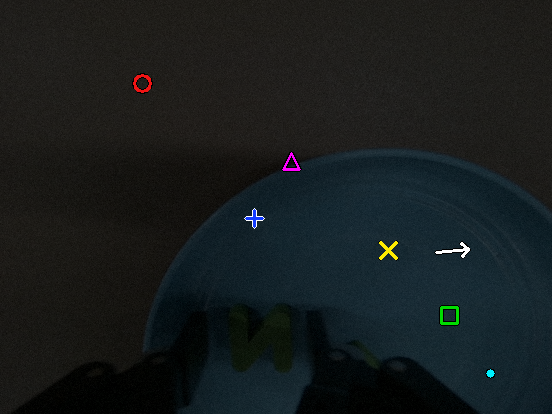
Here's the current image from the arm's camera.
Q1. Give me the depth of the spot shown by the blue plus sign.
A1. 6 in

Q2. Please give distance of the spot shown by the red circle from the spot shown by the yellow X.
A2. 5 in

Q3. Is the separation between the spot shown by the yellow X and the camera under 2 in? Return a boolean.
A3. false

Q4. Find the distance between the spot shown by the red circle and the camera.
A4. 6 in

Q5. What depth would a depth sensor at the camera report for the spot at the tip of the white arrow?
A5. 6 in

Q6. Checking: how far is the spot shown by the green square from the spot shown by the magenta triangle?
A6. 4 in

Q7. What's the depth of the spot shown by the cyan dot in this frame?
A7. 6 in

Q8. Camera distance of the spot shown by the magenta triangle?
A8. 6 in

